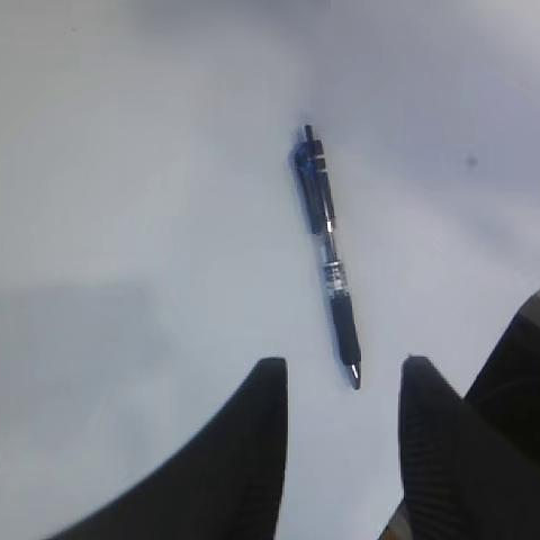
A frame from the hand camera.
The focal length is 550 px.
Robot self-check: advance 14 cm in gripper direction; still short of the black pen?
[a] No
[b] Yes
b
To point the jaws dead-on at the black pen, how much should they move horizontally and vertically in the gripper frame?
left: 1.7 cm, up: 1.1 cm
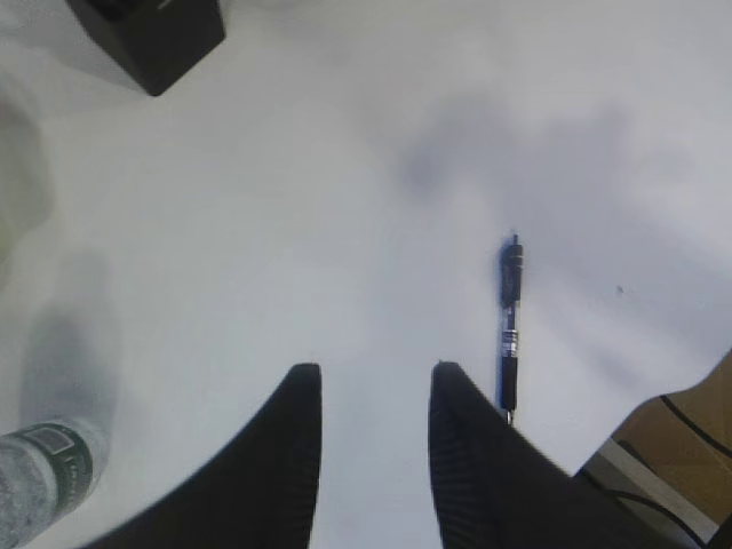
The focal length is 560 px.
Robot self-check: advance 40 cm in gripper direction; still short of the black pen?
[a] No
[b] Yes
a
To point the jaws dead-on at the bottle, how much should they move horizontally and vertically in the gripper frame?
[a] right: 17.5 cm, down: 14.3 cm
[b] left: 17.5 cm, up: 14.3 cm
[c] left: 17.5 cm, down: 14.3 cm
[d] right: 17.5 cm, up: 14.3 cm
c
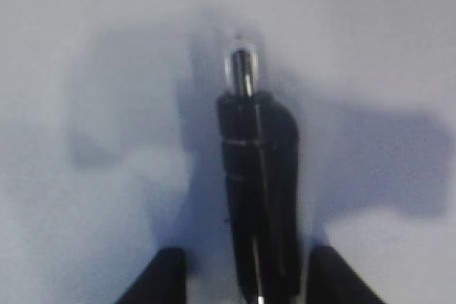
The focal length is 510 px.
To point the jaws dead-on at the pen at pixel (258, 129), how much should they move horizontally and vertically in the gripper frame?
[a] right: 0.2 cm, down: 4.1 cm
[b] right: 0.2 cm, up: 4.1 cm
b
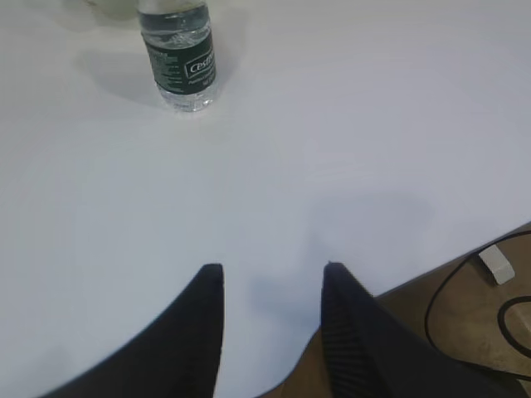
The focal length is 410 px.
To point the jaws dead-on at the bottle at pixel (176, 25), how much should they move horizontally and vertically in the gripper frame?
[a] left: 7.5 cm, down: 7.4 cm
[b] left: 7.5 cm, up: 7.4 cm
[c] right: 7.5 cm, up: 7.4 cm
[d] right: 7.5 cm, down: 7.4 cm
b
